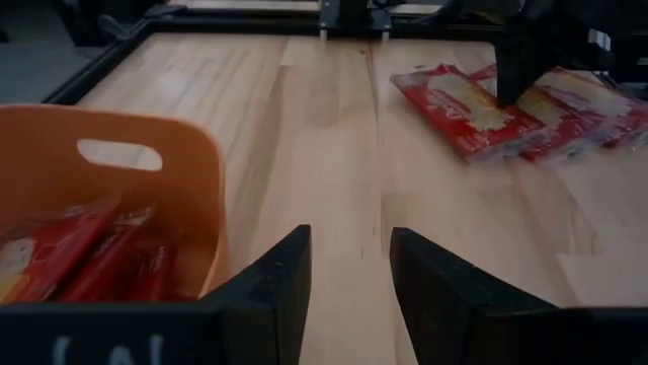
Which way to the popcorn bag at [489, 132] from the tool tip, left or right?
right
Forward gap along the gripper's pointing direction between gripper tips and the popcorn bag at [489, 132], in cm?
25.3
